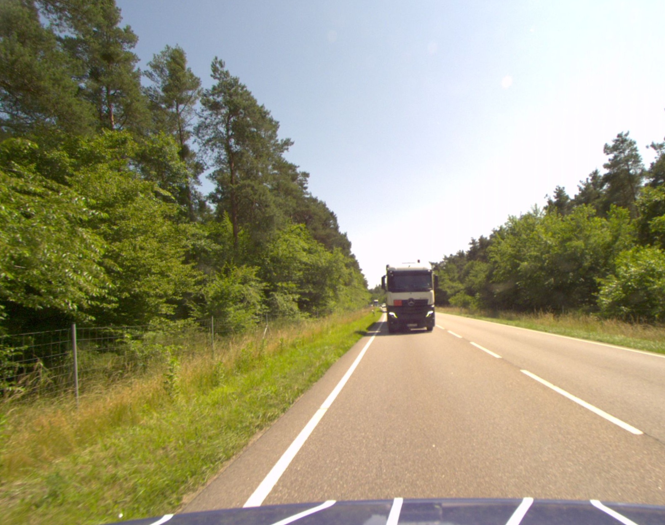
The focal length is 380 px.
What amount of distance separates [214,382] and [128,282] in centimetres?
826

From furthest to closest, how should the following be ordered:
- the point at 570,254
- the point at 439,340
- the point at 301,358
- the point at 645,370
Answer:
the point at 570,254
the point at 439,340
the point at 301,358
the point at 645,370

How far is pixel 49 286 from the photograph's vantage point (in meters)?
7.82

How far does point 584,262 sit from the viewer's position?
93.2 feet

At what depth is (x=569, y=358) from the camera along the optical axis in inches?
365

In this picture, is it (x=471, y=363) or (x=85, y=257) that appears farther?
(x=471, y=363)

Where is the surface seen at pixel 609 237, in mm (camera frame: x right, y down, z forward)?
(21903, -2095, 27366)

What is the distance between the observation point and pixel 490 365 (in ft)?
29.6

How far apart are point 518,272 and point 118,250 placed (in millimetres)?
33320

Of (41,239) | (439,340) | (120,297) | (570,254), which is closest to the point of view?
(41,239)

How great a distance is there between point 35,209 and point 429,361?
8873 millimetres

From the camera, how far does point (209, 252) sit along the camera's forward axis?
92.0ft

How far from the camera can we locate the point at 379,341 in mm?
16572

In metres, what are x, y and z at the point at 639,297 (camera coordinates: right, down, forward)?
(16.11, 1.74, 17.57)

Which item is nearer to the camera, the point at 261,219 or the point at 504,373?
the point at 504,373

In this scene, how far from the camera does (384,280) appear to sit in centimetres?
1975

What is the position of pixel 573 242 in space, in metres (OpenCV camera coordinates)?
(20.97, -1.87, 30.55)

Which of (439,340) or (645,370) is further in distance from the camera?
(439,340)

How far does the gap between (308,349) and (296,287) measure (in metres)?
18.2

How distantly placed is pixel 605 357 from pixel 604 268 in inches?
964

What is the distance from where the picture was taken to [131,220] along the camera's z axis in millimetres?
13856

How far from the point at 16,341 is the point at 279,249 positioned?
20.9 m

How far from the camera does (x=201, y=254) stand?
96.2ft
